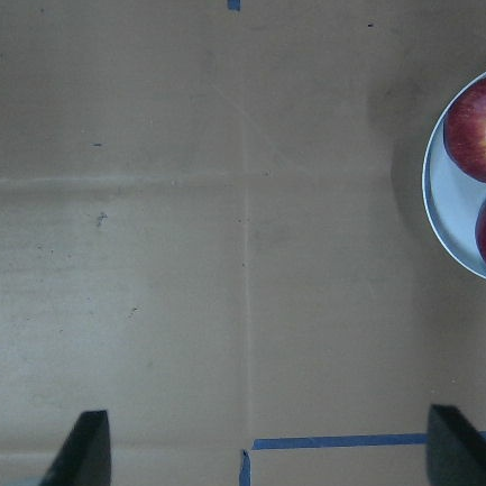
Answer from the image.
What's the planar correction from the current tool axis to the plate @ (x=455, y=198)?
right by 16.9 centimetres, up by 5.9 centimetres
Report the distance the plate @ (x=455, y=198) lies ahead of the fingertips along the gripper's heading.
26.7 centimetres
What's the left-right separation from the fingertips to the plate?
right by 16.9 centimetres
